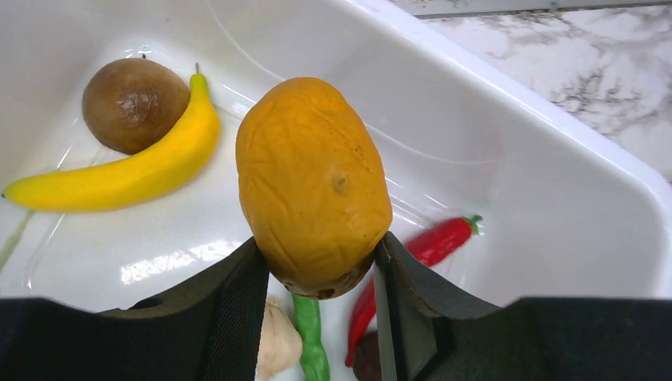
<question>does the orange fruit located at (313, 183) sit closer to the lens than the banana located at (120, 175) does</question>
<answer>Yes</answer>
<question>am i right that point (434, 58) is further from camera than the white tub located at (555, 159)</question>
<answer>No</answer>
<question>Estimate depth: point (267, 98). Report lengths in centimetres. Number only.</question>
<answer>12.1</answer>
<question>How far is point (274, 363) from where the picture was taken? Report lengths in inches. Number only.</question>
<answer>9.5</answer>
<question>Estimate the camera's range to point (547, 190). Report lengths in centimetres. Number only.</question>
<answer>23.7</answer>
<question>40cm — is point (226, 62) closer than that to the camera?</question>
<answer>Yes</answer>
